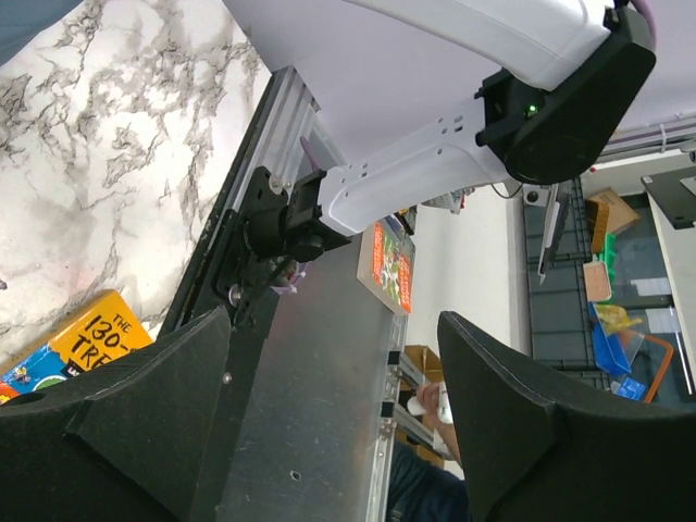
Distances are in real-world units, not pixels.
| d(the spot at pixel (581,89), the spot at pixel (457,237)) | 253.9 cm |
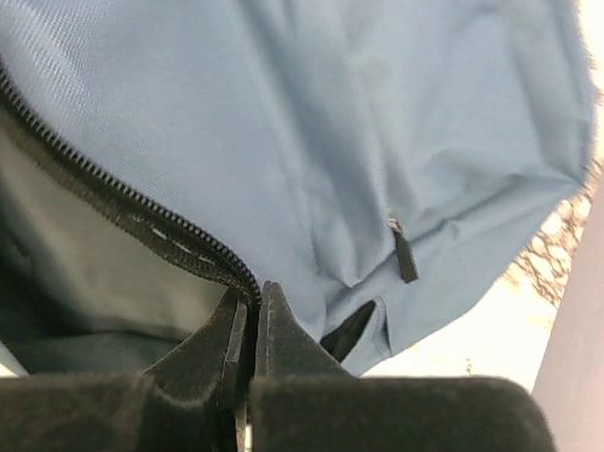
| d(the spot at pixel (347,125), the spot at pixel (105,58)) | 13.7 cm |
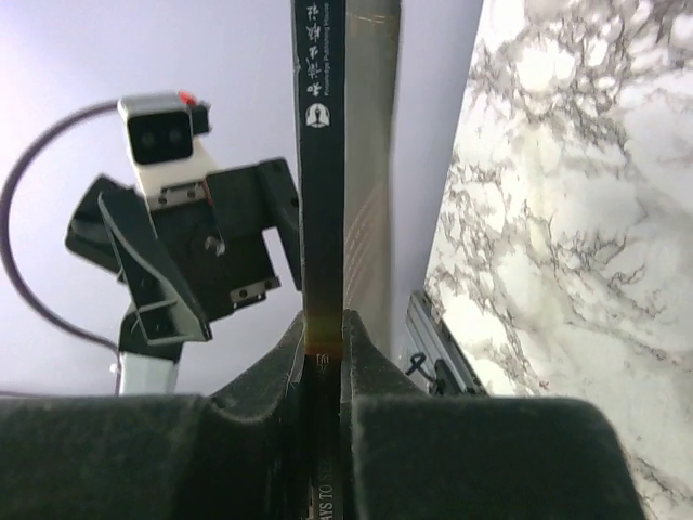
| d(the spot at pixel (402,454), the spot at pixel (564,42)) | 47.1 cm |
